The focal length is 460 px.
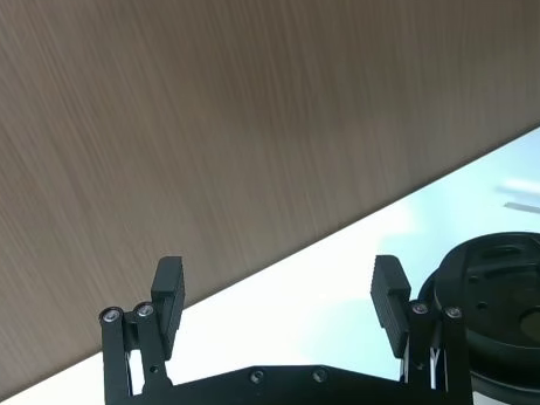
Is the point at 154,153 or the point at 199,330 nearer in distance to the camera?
the point at 154,153

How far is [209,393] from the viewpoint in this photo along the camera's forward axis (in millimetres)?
125

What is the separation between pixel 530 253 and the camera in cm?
21.4

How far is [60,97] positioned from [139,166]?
3.03 inches

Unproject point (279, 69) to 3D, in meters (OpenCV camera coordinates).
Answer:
(0.008, -0.112, 0.383)

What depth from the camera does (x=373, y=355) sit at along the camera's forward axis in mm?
323

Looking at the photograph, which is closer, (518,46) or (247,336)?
(247,336)

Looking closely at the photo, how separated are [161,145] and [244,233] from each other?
114 millimetres

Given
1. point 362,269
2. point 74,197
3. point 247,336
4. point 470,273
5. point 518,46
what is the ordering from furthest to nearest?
1. point 518,46
2. point 362,269
3. point 247,336
4. point 74,197
5. point 470,273

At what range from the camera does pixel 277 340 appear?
1.182 feet

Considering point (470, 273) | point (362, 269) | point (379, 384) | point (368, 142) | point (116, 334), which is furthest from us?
point (368, 142)

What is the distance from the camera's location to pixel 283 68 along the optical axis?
0.384m

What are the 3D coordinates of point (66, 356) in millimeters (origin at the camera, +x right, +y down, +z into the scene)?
(-171, 129, 389)

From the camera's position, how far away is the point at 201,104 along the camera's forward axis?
0.364m

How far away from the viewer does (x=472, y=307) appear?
19.5 cm

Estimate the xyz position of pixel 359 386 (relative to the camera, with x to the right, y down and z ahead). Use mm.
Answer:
(24, 49, 125)

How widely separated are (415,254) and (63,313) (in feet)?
0.981

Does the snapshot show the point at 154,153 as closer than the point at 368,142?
Yes

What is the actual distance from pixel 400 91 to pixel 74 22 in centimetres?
29.8

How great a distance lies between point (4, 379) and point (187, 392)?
1.072 ft

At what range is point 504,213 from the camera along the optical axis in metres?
0.421

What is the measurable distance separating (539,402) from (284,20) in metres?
0.310

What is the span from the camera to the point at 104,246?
0.370 m
